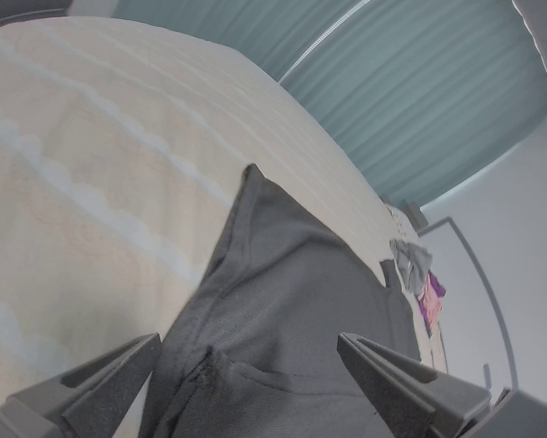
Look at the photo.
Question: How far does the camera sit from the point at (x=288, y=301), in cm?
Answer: 14.7

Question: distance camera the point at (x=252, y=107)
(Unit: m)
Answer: 0.368

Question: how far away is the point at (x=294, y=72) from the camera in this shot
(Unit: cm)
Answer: 127.6

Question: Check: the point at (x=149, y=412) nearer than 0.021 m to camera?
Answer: no

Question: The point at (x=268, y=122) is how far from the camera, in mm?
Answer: 380

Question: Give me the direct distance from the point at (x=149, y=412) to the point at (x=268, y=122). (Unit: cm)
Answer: 43.6

